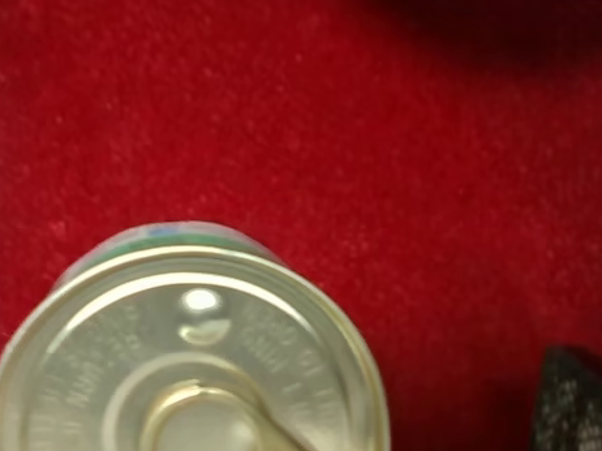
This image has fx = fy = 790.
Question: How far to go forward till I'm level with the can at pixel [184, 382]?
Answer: 1.0 centimeters.

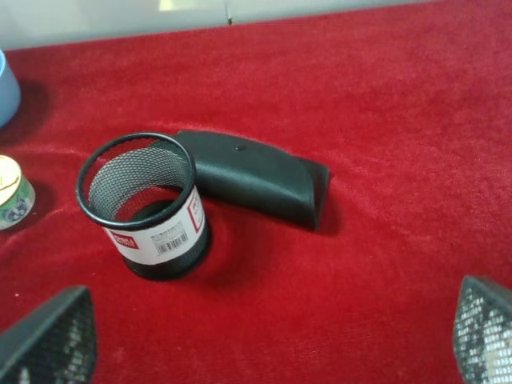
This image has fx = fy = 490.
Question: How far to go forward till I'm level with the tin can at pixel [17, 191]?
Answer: 31.9 centimeters.

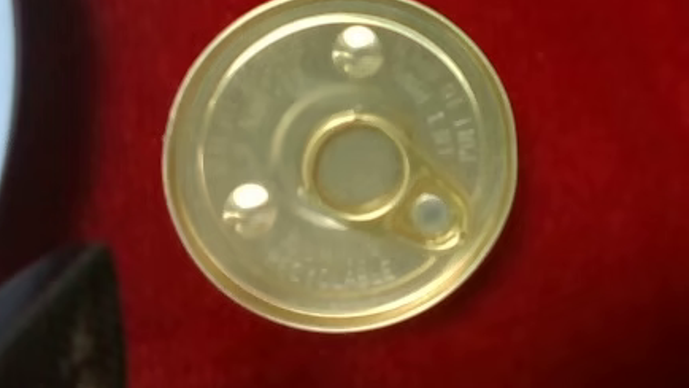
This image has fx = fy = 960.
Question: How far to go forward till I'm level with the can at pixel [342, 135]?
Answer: 6.3 centimeters.

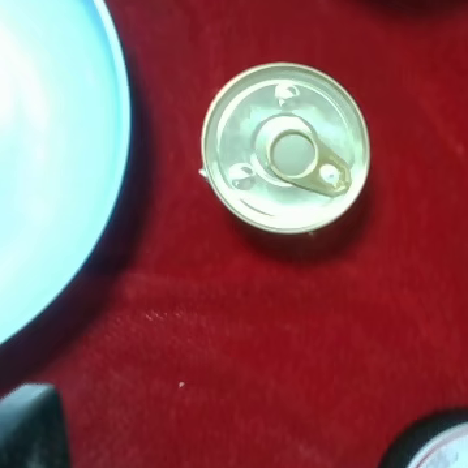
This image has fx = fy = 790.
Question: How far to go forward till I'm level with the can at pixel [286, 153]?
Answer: 20.0 centimeters.

